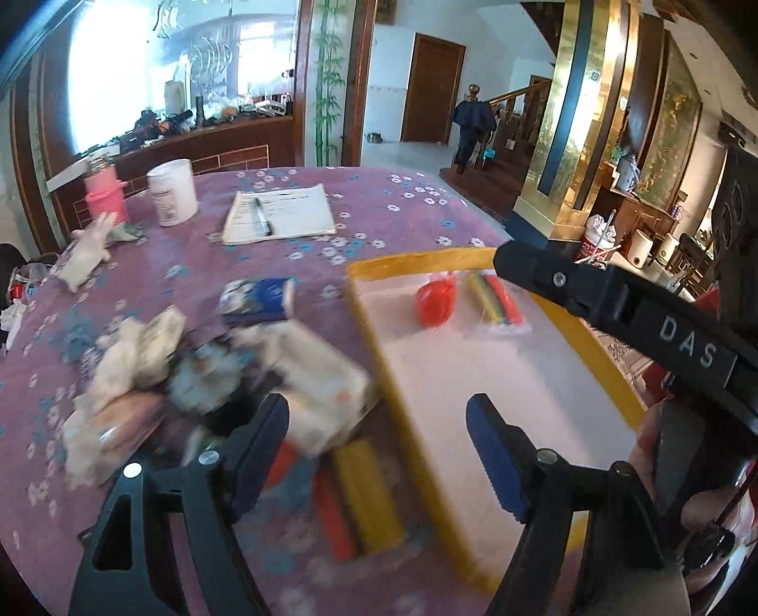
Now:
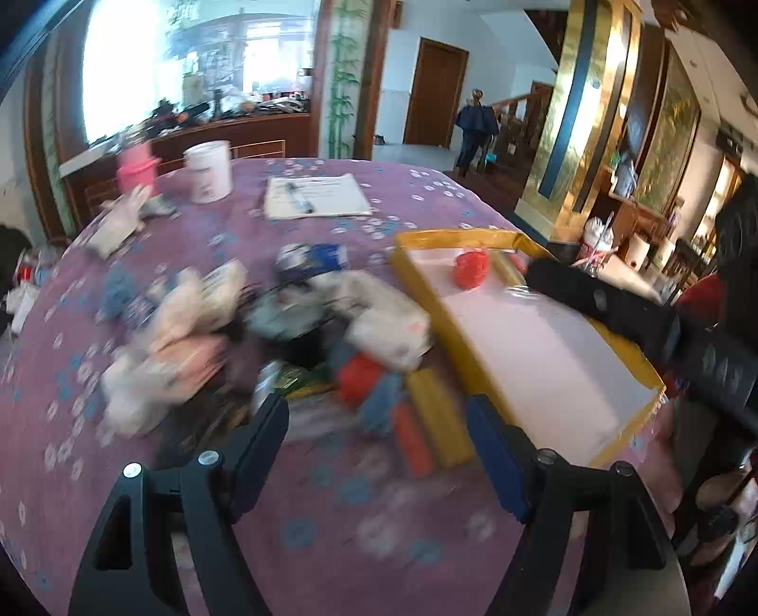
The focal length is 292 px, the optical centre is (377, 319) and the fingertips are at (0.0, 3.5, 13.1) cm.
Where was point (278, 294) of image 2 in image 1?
[200, 356]
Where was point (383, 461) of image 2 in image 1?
[308, 536]
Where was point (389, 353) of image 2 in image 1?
[302, 438]
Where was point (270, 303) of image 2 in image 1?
[190, 369]
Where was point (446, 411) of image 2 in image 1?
[376, 492]
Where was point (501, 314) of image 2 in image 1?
[469, 358]
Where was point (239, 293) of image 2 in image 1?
[176, 345]
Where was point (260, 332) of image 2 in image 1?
[178, 404]
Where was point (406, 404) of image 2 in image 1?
[331, 483]
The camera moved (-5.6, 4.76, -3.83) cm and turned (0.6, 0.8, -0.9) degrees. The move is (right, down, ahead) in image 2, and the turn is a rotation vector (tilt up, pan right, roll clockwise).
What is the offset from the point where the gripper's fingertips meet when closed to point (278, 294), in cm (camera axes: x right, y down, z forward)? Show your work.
Match in image 1: (200, 356)
Lens distortion: too large to triangulate
Depth ≈ 22.0 cm
Right of the camera ≈ -7.8 cm
Down from the camera ≈ -2.0 cm
Offset = (right, down, depth) − fingertips = (-7.8, -2.0, 22.0) − (0.0, 3.5, 13.1) = (-7.8, -5.5, 8.9) cm
Between the fingers? no
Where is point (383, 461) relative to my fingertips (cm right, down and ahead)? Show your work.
Match in image 1: (308, 536)
Lens distortion: too large to triangulate
Depth ≈ 19.0 cm
Right of the camera ≈ 0.4 cm
Down from the camera ≈ 10.1 cm
Offset = (right, down, depth) − fingertips = (0.4, 10.1, 19.0) − (0.0, 3.5, 13.1) = (0.4, 6.6, 5.9) cm
Between the fingers? no
